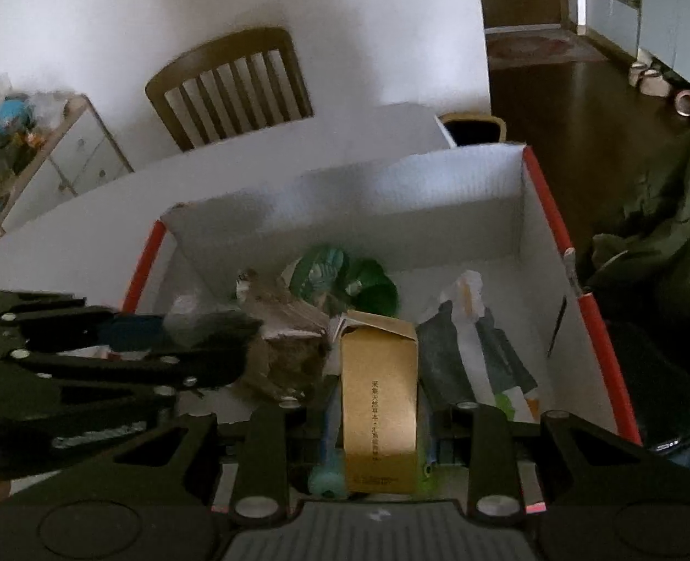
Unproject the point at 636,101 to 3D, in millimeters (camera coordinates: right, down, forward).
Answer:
(1438, -915, 1535)

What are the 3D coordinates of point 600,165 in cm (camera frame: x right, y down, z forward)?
(99.8, -46.1, 135.7)

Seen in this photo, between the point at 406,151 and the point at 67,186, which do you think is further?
the point at 67,186

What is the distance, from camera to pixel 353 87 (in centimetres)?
116.2

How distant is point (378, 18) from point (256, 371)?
3.578 feet

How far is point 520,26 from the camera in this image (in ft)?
7.294

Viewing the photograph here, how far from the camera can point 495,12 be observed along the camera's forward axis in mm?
2161

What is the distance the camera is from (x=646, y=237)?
466mm

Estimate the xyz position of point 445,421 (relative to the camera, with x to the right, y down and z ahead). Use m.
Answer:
(0.025, 0.035, 0.096)

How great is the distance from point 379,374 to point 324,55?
3.841 ft

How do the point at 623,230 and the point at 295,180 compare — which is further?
the point at 623,230

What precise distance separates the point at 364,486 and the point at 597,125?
6.319ft

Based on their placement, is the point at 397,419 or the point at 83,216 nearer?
the point at 397,419

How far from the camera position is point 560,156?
4.735 feet

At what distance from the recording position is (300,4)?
0.949 m

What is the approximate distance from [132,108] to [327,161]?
41.79 inches

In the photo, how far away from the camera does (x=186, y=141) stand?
1118mm

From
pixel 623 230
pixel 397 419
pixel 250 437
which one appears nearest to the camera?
pixel 250 437

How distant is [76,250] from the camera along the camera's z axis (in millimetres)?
526

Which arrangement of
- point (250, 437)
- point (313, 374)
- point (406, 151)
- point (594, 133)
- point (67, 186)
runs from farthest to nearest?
point (594, 133) > point (67, 186) > point (406, 151) > point (313, 374) > point (250, 437)

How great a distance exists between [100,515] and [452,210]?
27.3cm

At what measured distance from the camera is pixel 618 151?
1.374 m

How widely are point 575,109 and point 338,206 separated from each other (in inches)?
73.55
